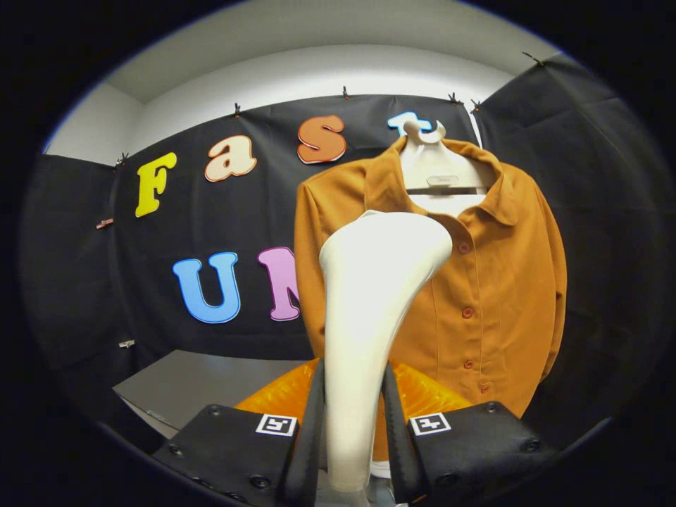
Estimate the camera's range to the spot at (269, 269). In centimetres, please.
82.7
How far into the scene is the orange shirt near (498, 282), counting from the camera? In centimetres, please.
26.5
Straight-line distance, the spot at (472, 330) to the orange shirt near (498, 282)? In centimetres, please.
8.7
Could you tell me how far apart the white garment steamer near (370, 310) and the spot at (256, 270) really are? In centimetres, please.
78.2
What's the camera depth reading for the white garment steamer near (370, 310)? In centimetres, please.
11.8
